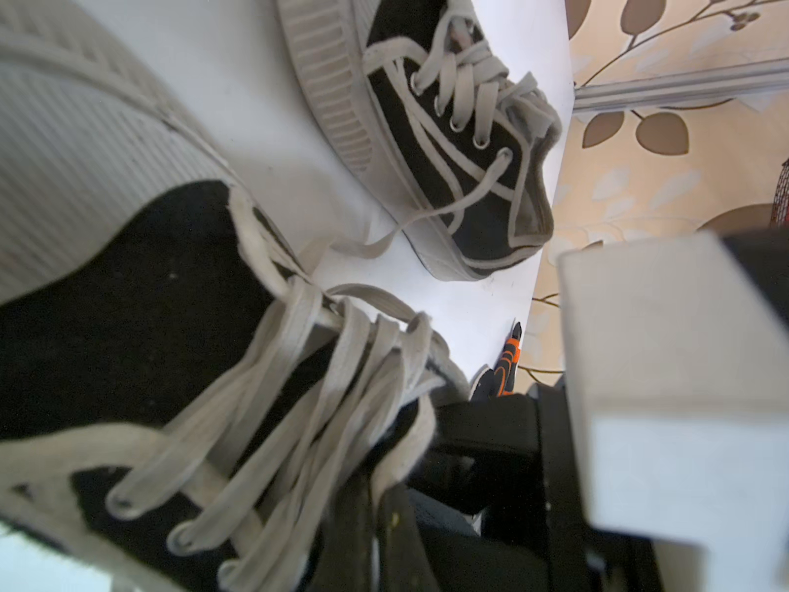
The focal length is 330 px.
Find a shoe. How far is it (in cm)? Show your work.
Position in the image: (443, 134)
Edges: (335, 150), (545, 99)
Size in pixels = sqrt((545 - 335)**2 + (150 - 99)**2) = 216 px
True size ~ 10.9 cm
Distance = focal length * true size / size in pixels = 330 * 10.9 / 216 = 16.7 cm
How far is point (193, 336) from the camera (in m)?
0.09
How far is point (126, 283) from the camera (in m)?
0.08
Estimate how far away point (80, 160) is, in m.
0.07
